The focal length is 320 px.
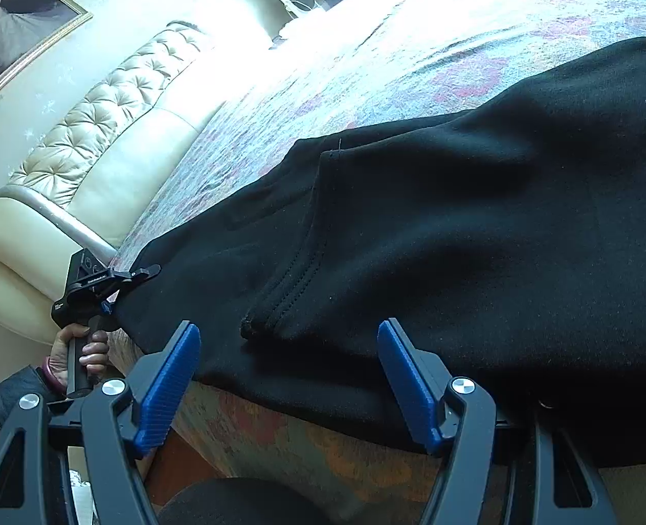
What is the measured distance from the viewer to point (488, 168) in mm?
126

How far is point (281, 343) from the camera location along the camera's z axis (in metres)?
0.169

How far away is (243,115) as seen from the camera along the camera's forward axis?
78.5 cm

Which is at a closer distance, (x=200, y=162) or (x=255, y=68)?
(x=200, y=162)

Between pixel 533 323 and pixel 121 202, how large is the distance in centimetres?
119.7

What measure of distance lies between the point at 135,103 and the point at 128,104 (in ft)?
0.110

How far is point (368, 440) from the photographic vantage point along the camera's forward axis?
0.404 ft

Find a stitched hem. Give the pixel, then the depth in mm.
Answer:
[279,315], 172 mm

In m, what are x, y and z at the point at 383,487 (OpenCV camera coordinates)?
(0.028, 0.097, 0.109)

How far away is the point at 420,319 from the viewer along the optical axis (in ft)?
0.420

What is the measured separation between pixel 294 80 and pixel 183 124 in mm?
759

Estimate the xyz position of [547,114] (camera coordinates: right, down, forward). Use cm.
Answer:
(10.0, -6.1, 10.0)

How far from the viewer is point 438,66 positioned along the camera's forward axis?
10.11 inches

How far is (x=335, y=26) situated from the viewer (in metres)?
0.760

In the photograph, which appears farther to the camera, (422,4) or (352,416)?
(422,4)

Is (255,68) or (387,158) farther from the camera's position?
(255,68)

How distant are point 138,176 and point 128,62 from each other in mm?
718

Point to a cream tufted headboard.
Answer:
[94, 142]

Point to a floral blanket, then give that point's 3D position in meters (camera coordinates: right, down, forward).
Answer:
(467,40), at (0.163, -0.232, 0.249)

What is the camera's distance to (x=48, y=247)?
0.739m
